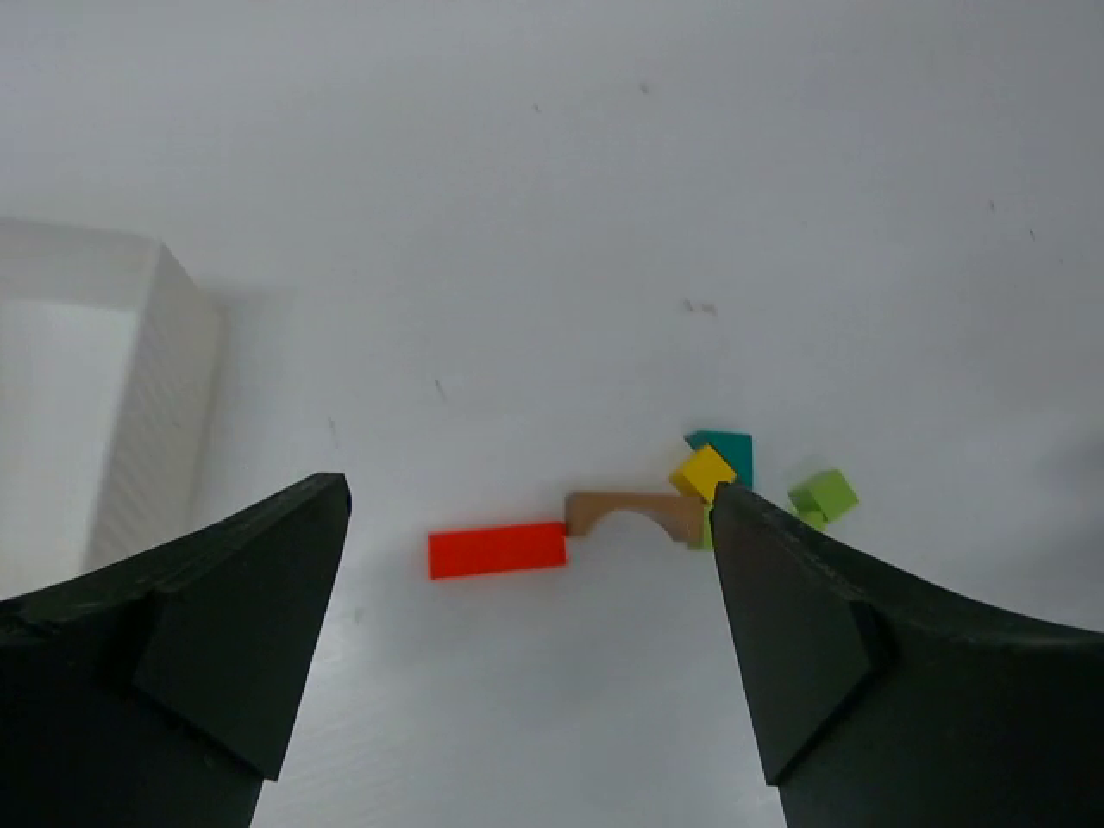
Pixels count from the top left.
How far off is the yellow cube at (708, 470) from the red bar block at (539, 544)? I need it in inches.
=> around 4 inches
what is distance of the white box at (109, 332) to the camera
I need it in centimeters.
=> around 37 centimeters
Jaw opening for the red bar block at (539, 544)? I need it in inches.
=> around 1 inch
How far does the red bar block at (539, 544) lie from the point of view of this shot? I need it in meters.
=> around 0.37 meters
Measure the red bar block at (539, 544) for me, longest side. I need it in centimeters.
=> around 7 centimeters
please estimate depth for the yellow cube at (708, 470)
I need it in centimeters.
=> around 39 centimeters
